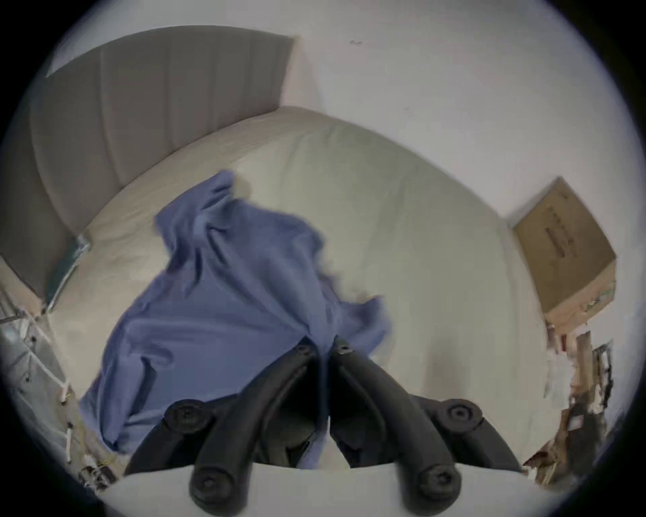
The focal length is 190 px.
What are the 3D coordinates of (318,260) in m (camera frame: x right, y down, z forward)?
(-0.007, 0.002, 0.269)

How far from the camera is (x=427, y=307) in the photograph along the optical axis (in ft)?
0.904

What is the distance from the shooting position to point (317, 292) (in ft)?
0.769

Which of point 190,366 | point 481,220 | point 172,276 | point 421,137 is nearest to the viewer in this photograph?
point 190,366

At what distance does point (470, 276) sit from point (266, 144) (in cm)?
59.8

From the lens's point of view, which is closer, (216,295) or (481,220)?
(216,295)

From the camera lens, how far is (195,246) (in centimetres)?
22.5

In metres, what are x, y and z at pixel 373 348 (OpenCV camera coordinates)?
(0.063, 0.112, 0.220)

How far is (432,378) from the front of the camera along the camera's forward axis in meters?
0.211

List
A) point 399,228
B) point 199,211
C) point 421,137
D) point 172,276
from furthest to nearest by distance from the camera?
1. point 421,137
2. point 399,228
3. point 199,211
4. point 172,276

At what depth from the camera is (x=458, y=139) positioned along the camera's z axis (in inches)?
24.64

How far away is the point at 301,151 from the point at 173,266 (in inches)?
15.53

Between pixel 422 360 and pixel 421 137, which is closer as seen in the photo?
pixel 422 360

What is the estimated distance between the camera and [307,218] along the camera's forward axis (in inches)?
12.17

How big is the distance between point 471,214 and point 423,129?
447 millimetres

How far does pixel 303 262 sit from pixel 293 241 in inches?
1.48

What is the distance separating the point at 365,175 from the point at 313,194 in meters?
0.185

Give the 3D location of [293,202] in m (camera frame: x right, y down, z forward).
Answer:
(-0.052, -0.100, 0.323)

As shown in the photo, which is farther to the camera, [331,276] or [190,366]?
[331,276]

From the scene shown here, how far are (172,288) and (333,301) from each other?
0.685ft

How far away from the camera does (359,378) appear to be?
0.067m

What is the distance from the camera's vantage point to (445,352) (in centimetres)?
23.8

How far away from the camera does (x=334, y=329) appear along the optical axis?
21.8 cm
